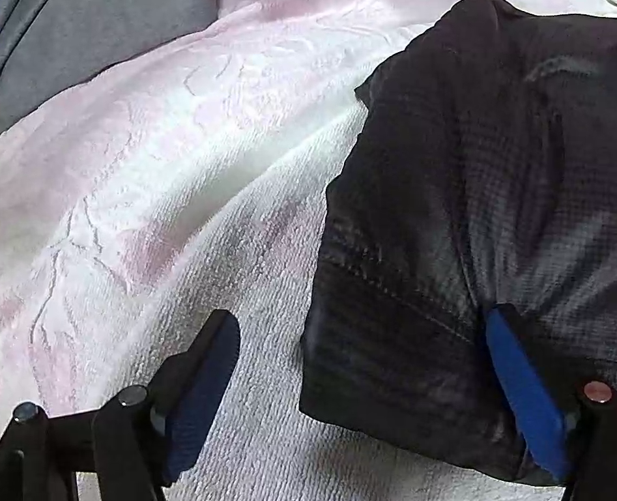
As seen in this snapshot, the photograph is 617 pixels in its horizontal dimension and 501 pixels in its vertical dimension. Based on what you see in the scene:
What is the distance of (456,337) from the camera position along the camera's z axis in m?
0.108

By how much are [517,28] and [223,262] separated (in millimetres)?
213

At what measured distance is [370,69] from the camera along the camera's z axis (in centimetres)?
24.5

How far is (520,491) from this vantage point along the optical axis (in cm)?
10.5

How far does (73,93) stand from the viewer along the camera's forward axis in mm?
293

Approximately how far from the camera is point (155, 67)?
0.297m

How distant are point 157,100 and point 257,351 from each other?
0.203 meters

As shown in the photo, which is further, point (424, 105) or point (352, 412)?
point (424, 105)

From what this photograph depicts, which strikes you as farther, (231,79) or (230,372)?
(231,79)

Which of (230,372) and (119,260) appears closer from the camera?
(230,372)

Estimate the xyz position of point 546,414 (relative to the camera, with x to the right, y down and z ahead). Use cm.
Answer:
(4.7, 3.5, 6.6)

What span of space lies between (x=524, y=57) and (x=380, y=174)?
130mm

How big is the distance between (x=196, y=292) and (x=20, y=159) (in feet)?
0.723

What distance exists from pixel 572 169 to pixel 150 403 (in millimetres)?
145

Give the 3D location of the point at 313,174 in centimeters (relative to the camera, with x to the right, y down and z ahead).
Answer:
(0.2, -3.7, 19.3)

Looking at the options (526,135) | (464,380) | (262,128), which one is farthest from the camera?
(262,128)

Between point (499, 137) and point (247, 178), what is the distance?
0.120 metres

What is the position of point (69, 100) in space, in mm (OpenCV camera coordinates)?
(-214, -122, 287)

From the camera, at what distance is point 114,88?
28.5 cm

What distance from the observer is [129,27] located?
12.21 inches

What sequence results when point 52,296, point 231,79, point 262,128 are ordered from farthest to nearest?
point 231,79, point 262,128, point 52,296

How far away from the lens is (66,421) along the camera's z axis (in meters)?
0.073

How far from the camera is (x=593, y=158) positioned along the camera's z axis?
0.117 metres
